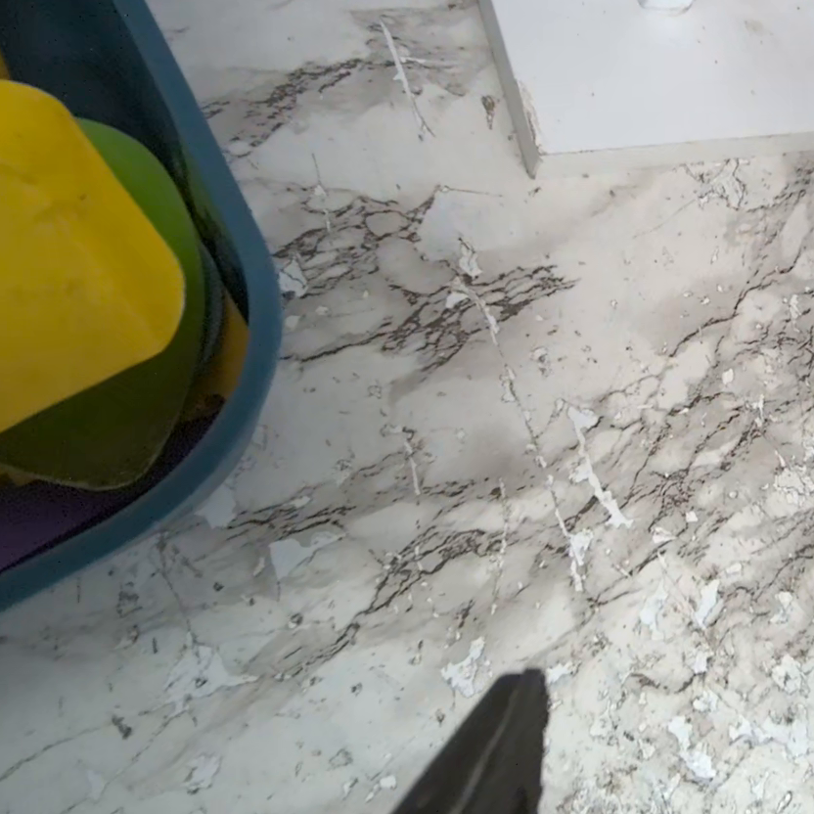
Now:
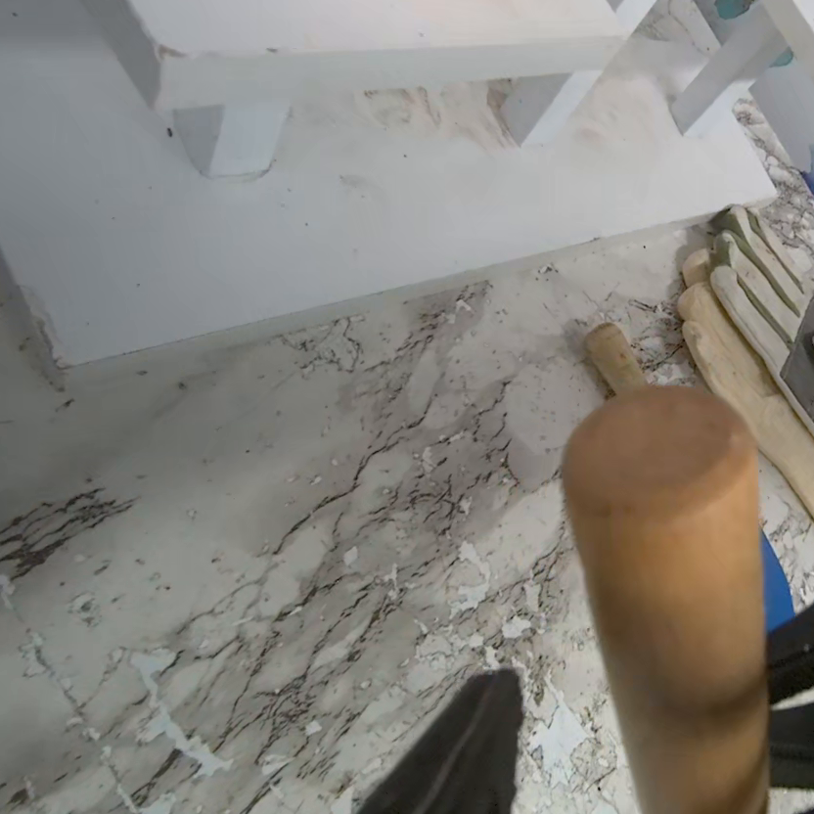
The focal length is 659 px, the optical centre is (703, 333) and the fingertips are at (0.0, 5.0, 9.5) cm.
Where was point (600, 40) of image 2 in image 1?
out of view
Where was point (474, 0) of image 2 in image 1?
out of view
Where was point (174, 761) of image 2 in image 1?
[593, 505]
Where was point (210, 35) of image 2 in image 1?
out of view
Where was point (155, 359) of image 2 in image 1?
[597, 163]
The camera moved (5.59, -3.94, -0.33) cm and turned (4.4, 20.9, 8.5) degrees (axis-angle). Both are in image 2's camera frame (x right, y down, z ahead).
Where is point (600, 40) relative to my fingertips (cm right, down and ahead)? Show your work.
Match in image 1: out of view, so can't triangulate
Depth by eye ≈ 23.3 cm
Right of the camera ≈ -3.7 cm
Down from the camera ≈ -9.7 cm
From the fingertips = (right, down, depth) − fingertips = (-3.7, -9.7, 23.3) − (0.0, 5.0, 9.5) = (-3.7, -14.7, 13.8) cm
Would closing now pinch that exact spot? no
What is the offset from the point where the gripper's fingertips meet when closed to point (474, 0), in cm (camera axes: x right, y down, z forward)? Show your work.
Match in image 1: out of view, so can't triangulate
Depth by eye ≈ 19.6 cm
Right of the camera ≈ -6.8 cm
Down from the camera ≈ -9.3 cm
From the fingertips = (right, down, depth) − fingertips = (-6.8, -9.3, 19.6) − (0.0, 5.0, 9.5) = (-6.8, -14.3, 10.1) cm
Would closing now pinch that exact spot? no
